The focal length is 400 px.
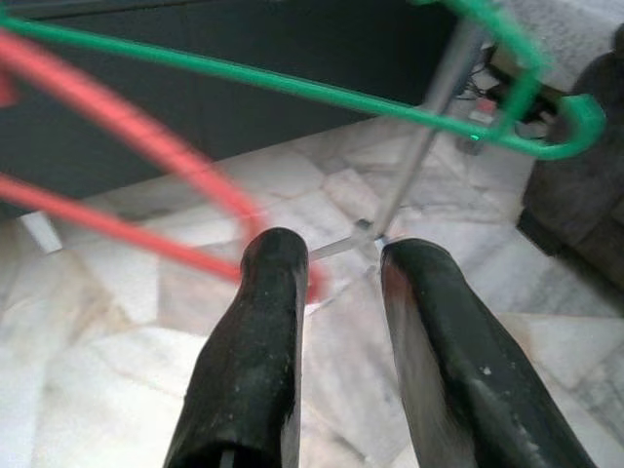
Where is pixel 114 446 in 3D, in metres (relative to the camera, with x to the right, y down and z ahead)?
(-0.362, 0.372, 0.703)

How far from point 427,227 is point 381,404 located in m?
0.499

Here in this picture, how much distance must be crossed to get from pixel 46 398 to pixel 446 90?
0.856 metres

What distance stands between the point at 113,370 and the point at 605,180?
1.082 meters

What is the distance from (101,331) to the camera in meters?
0.830

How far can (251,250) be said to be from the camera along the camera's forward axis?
0.297 ft

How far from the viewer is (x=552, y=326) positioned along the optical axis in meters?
0.920

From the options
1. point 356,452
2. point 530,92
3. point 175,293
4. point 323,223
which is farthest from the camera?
point 323,223

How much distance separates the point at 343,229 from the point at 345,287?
179mm

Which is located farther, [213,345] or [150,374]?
[150,374]

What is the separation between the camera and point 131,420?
730 millimetres

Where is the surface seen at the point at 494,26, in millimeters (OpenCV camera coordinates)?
(73, -87, 162)

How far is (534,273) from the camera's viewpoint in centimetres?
101.4

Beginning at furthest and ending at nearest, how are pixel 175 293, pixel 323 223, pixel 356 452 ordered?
pixel 323 223, pixel 175 293, pixel 356 452

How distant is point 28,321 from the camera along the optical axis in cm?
83.1

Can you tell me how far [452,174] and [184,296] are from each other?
2.853ft

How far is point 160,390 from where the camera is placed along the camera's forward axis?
0.768m

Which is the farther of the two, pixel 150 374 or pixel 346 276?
pixel 346 276

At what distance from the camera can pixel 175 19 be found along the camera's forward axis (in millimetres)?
627

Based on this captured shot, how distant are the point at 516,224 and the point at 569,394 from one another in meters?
0.460

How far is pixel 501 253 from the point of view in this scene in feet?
3.444

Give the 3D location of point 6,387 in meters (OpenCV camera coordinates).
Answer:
(-0.590, 0.285, 0.749)
